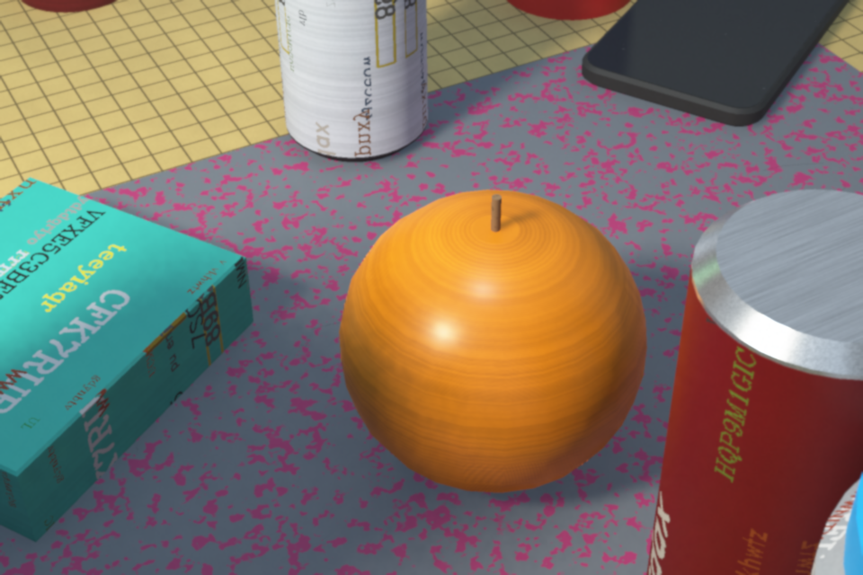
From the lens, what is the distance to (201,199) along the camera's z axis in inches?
19.80

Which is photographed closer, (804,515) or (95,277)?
(804,515)

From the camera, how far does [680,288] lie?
1.522 feet

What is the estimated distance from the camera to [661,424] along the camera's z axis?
417 millimetres

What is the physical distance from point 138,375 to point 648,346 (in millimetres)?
155

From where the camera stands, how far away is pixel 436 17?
601mm

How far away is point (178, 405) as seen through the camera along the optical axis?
0.425 metres

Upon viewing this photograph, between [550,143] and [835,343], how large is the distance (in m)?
0.288

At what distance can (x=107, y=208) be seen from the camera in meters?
0.453

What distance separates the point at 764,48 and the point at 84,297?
29.0 cm

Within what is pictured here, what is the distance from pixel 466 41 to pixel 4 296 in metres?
0.240

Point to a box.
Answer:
(96, 340)

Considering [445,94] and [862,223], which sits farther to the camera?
[445,94]

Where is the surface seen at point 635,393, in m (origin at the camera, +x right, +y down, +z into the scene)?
(0.054, 0.028, 0.375)

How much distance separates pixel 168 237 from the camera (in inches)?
17.38

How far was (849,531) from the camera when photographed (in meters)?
0.227

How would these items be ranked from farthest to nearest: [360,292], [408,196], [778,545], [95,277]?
[408,196] → [95,277] → [360,292] → [778,545]

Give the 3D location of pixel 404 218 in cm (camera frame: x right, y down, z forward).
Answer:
(-0.7, -1.9, 38.4)
